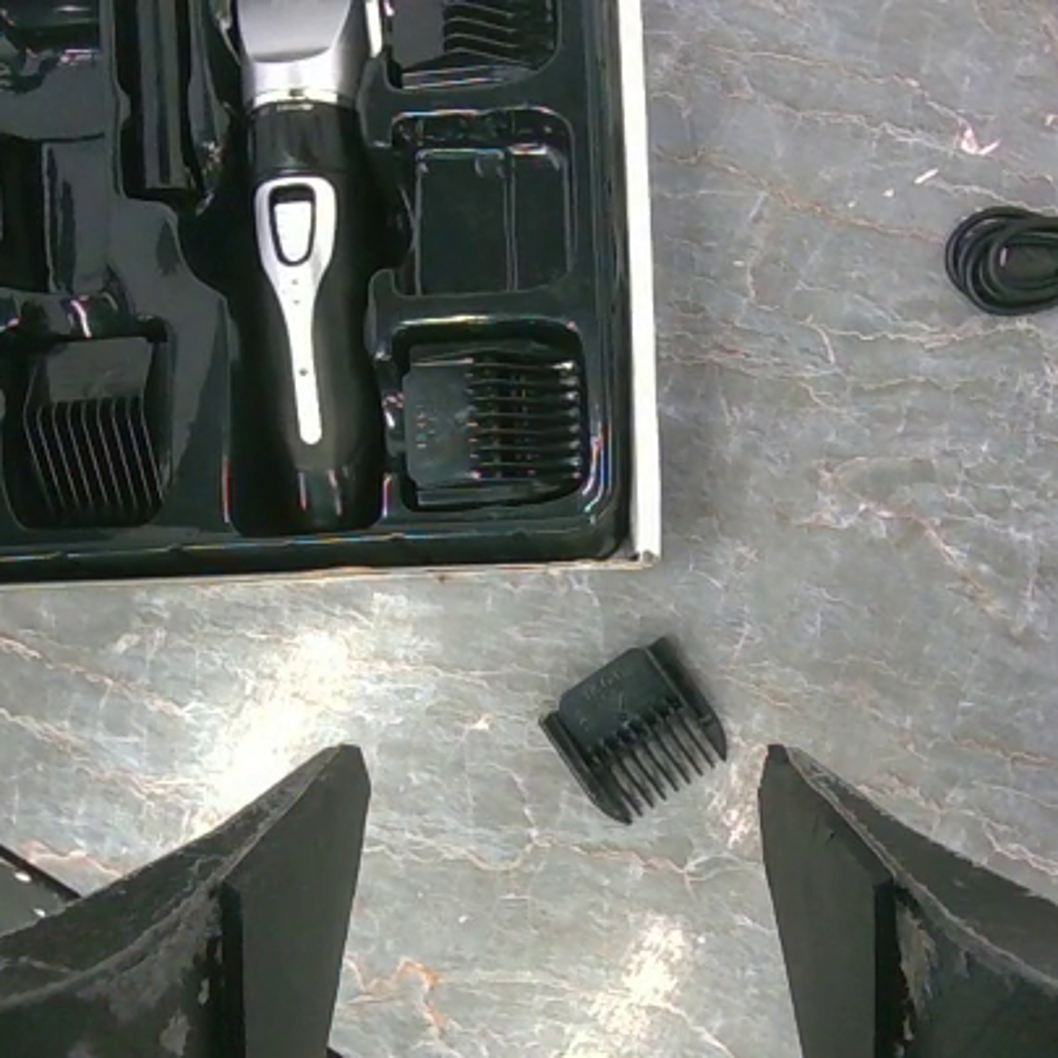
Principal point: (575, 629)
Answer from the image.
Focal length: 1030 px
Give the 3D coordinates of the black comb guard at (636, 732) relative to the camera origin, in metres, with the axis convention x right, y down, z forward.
(0.020, 0.033, 0.331)
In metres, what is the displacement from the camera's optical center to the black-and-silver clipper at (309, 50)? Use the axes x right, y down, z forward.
(-0.078, -0.170, 0.297)
